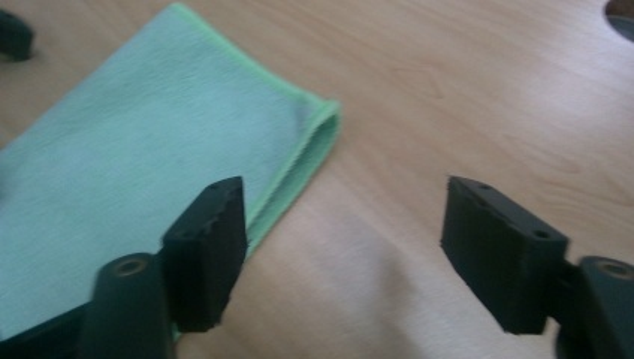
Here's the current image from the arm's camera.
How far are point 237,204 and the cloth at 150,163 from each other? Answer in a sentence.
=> That's roughly 9.1 centimetres.
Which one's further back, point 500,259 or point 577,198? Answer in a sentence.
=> My answer is point 577,198.
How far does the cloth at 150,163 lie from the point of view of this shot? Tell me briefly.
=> Depth: 15.5 centimetres.
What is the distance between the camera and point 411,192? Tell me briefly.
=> Estimated at 15.0 centimetres.
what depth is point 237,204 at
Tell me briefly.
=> Roughly 8.7 centimetres from the viewpoint.
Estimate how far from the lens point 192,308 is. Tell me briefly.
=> 6.9 centimetres.
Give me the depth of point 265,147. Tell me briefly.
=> Estimated at 16.0 centimetres.
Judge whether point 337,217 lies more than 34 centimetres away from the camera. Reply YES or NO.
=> NO
